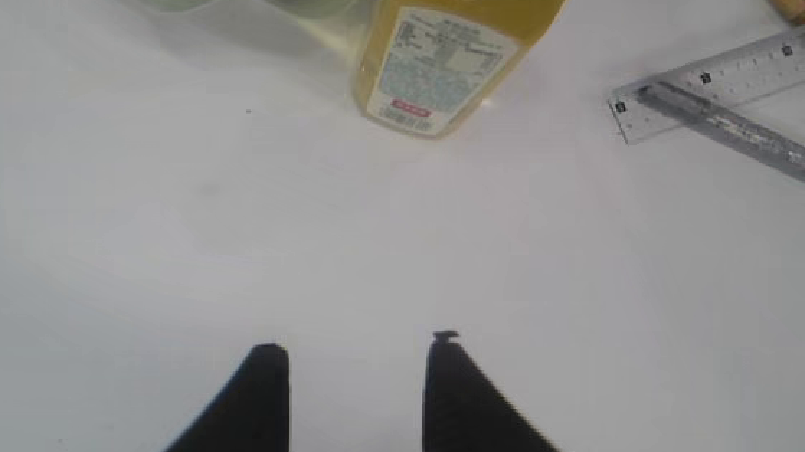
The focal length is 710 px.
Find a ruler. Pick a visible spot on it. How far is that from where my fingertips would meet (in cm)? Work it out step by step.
Where the fingertips would meet: pixel (358, 395), depth ≈ 12.0 cm
Ruler: pixel (765, 66), depth ≈ 38.3 cm
Forward = object depth - fingertip depth = 38.3 - 12.0 = 26.3 cm
Right of the fingertips ≈ 22.3 cm
Down from the fingertips ≈ -10.8 cm
Distance = √(forward² + right² + down²) = √(26.3² + 22.3² + (-10.8)²) = 36.1 cm
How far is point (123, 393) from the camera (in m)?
0.317
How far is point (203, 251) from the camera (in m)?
0.332
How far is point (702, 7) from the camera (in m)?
0.385
